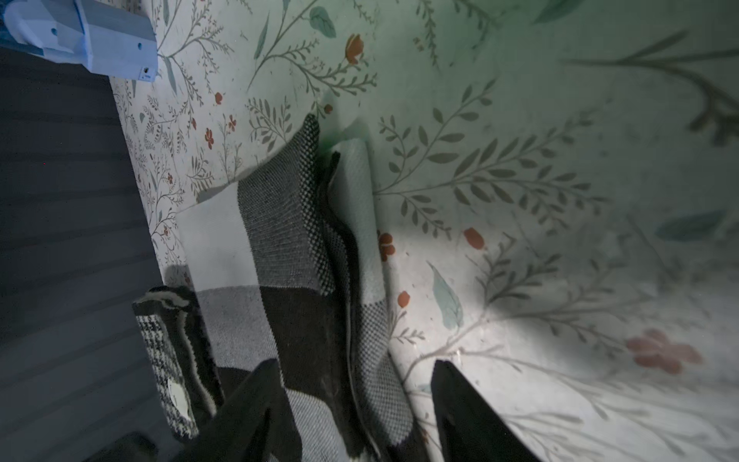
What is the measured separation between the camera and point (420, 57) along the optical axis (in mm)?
114

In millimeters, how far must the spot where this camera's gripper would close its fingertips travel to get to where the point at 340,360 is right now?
41

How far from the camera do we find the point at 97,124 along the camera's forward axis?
0.42 meters

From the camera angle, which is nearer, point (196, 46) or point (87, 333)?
point (196, 46)

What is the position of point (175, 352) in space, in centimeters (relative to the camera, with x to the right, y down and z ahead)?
(-19.8, 12.6, 27.8)

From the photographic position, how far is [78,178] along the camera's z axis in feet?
1.31

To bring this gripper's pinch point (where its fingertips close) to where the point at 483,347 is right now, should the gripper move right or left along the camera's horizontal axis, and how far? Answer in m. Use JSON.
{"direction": "right", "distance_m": 0.057}

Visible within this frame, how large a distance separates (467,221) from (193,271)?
0.859ft

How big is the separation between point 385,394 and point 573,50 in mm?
150

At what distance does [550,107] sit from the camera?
9.0 cm

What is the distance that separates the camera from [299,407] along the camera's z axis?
0.18 m

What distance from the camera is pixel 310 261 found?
0.13m

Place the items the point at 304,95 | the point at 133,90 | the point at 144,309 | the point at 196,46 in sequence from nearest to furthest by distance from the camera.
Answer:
the point at 304,95 < the point at 196,46 < the point at 144,309 < the point at 133,90

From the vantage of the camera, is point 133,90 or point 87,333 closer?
point 133,90

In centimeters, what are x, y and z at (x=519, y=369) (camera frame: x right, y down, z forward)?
(6.9, 5.7, 11.2)

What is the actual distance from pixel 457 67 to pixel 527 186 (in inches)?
2.08

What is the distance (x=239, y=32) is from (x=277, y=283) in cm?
17.2

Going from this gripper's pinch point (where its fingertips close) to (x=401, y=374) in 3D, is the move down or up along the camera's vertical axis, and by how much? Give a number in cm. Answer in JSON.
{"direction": "down", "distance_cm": 3.0}

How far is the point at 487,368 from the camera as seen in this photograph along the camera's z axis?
0.12 metres

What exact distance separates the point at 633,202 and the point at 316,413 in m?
0.18

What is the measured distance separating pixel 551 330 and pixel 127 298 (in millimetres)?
574

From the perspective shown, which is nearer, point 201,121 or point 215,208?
point 215,208

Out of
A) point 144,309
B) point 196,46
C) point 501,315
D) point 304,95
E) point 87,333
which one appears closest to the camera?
point 501,315

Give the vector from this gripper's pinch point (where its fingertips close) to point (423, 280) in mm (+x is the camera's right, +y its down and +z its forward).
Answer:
(32, -25, 38)

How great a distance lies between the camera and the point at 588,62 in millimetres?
82

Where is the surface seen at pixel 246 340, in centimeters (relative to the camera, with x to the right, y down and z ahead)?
(-9.6, 9.0, 22.0)

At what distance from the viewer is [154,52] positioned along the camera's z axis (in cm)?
27.8
